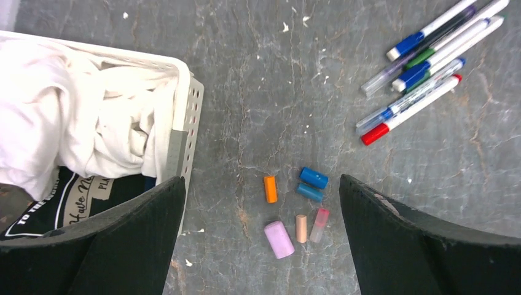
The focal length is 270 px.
Does aligning the hand with the pen near column 380, row 130 involve moving right? True or false?
Answer:
True.
Find the distance between the white slotted basket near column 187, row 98 and the camera. Answer in a sentence.
Answer:
The camera's distance to the white slotted basket comes out to 24.3cm.
How far sideways must you move the gripper to be aligned with the white slotted basket? Answer in a sentence.
Answer:
The off-center distance of the white slotted basket from the gripper centerline is 6.8cm to the left.
How far is the pen near column 380, row 130 in front of your fingers, counting only the direction they point? Answer in a sentence.
Answer:
The approach depth from the fingertips to the pen near column 380, row 130 is about 12.0cm.
